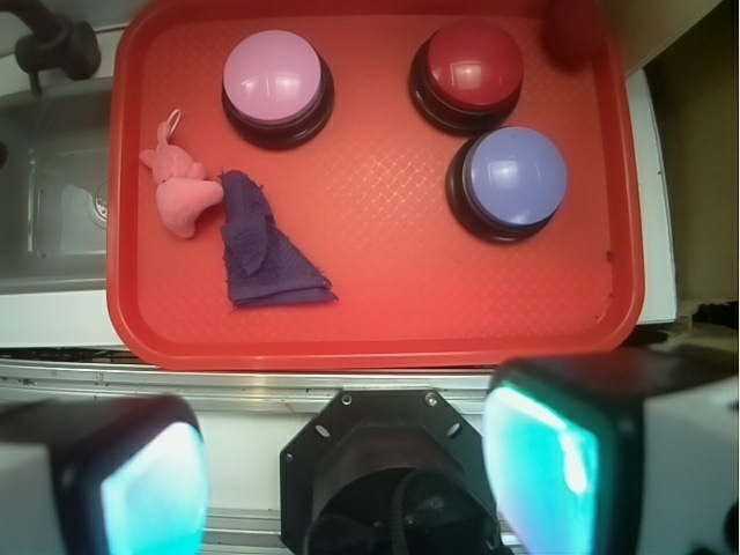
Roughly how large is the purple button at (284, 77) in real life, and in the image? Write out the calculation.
True size ~ 7.1 cm
Edges: (223, 77), (320, 77)
Size in the image = 320 - 223 = 97 px
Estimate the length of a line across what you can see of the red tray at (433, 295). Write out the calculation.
True size ~ 40.8 cm
Edges: (110, 185), (635, 185)
Size in the image = 635 - 110 = 525 px
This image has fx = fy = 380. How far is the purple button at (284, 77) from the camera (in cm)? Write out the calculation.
Distance = focal length * true size / size in the image = 380 * 7.1 / 97 = 27.8 cm
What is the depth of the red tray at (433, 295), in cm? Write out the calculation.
Distance = focal length * true size / size in the image = 380 * 40.8 / 525 = 29.5 cm
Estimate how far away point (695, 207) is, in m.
0.29
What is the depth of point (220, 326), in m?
0.29
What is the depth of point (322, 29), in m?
0.30
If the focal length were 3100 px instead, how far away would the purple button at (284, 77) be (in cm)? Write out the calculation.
Distance = focal length * true size / size in the image = 3100 * 7.1 / 97 = 226.9 cm
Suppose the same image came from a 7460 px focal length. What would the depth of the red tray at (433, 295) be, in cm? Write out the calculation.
Distance = focal length * true size / size in the image = 7460 * 40.8 / 525 = 579.7 cm
